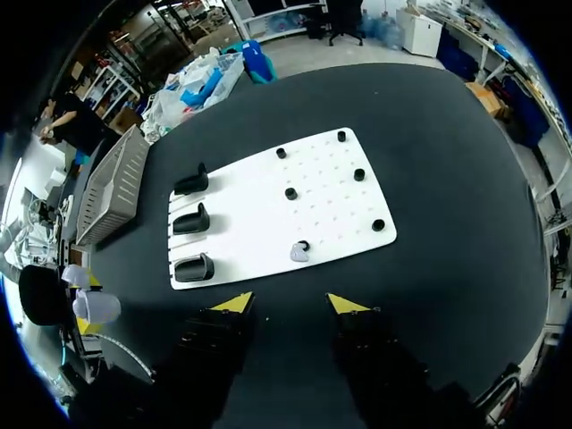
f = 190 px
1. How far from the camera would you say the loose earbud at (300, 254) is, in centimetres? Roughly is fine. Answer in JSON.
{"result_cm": 16}
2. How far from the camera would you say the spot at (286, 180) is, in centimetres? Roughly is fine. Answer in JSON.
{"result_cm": 22}
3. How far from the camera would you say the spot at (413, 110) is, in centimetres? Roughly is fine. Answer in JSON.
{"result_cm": 22}
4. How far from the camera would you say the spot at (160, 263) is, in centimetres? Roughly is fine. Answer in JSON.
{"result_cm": 25}
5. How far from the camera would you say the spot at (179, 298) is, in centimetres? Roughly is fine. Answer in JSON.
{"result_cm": 23}
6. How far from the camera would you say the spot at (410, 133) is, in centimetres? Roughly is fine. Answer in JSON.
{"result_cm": 21}
